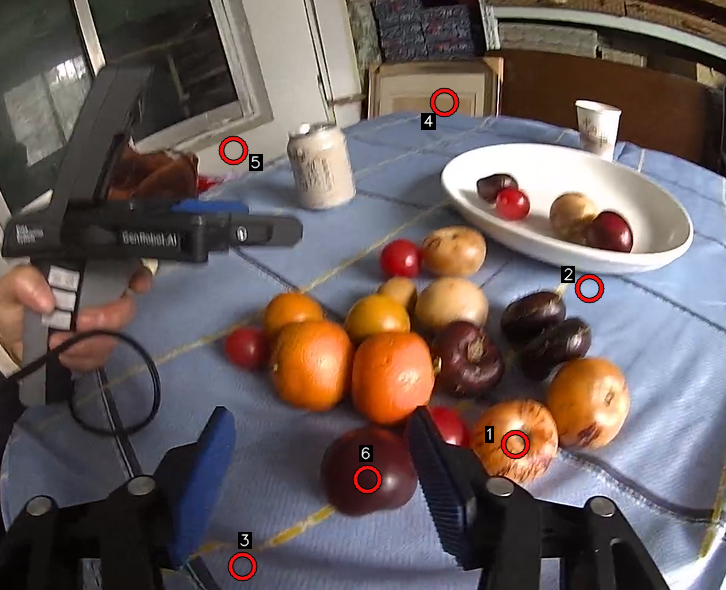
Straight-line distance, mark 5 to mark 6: 147.2 cm.
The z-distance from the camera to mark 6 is 12.5 cm.
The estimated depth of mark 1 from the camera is 13.4 cm.
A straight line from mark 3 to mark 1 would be 12.1 cm long.
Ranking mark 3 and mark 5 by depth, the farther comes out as mark 5.
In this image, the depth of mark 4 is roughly 135.6 cm.
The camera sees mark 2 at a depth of 24.1 cm.
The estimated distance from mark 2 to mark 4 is 137.1 cm.
